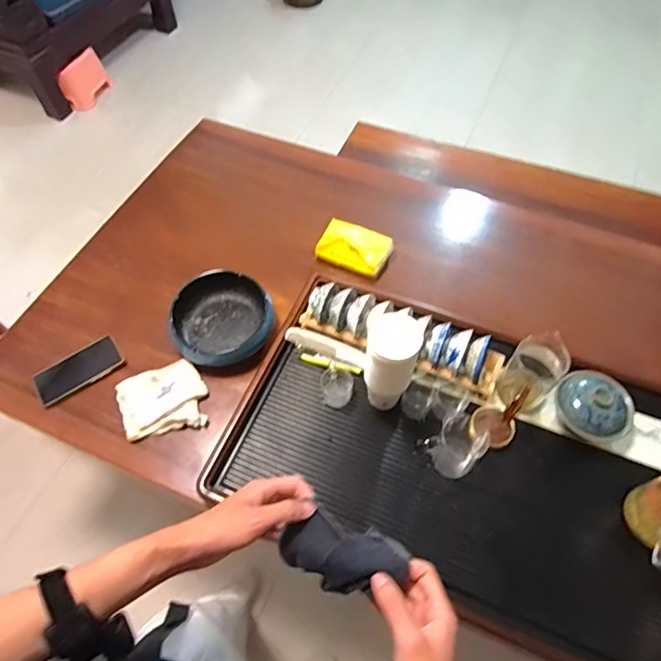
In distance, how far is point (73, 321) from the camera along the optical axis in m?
1.059

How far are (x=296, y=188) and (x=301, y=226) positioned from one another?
0.377ft

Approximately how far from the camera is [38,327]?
1.035 metres

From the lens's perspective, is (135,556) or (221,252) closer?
(135,556)

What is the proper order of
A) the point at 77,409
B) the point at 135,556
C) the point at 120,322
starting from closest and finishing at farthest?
the point at 135,556 < the point at 77,409 < the point at 120,322

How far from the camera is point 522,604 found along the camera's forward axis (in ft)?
2.436

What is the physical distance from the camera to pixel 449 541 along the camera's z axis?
78.8 cm

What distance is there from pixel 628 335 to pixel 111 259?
160.6 cm

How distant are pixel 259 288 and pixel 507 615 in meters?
0.718

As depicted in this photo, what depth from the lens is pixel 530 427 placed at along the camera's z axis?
84.3 cm

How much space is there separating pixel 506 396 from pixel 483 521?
0.704 ft

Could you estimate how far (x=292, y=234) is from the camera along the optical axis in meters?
1.140

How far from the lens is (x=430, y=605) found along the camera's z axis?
0.451 m

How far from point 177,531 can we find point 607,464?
71.5 cm

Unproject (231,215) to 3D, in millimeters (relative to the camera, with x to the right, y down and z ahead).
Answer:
(-238, -277, 1166)

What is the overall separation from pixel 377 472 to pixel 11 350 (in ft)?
2.587

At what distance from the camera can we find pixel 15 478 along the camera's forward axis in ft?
5.721

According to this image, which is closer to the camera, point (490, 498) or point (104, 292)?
point (490, 498)

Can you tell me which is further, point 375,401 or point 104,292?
point 104,292

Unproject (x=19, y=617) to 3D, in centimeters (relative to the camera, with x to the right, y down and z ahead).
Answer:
(-24.4, 22.5, 37.9)

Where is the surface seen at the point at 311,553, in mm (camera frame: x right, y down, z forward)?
(-19, 216, 469)

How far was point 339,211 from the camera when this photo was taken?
1179mm

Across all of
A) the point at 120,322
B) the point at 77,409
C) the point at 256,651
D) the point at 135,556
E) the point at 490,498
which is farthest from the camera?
the point at 256,651
